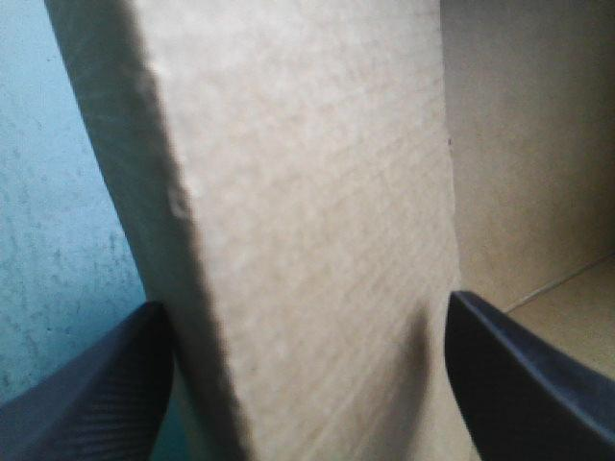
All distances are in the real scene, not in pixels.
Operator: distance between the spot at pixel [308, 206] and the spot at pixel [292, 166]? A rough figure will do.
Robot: About 1 centimeter, straight-line.
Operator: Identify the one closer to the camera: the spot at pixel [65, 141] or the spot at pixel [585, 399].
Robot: The spot at pixel [585, 399], by the look of it.
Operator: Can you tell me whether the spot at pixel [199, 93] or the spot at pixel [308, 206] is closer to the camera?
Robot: The spot at pixel [199, 93] is nearer the lens.
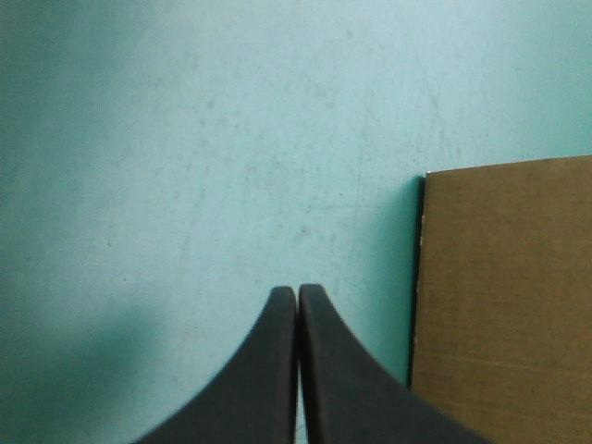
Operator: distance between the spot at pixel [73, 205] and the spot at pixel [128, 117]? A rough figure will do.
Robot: About 4 centimeters, straight-line.
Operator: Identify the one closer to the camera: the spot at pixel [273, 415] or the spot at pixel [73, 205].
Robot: The spot at pixel [273, 415], by the look of it.
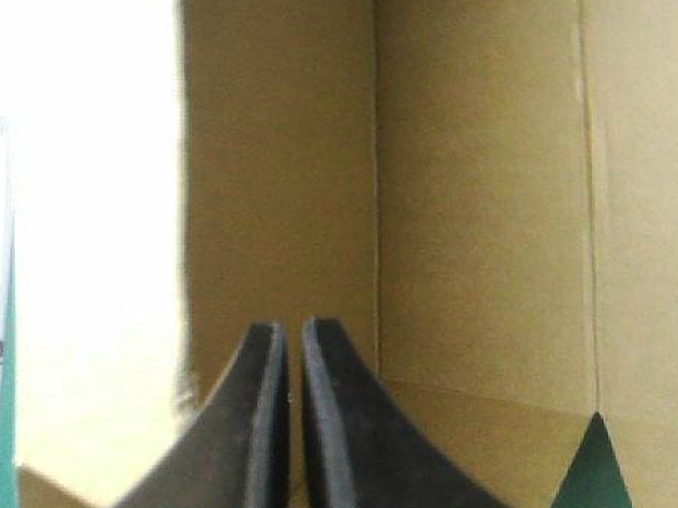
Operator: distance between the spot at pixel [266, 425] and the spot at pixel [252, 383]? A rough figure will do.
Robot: About 1 centimeter, straight-line.
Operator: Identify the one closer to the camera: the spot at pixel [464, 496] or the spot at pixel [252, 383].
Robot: The spot at pixel [464, 496], by the look of it.
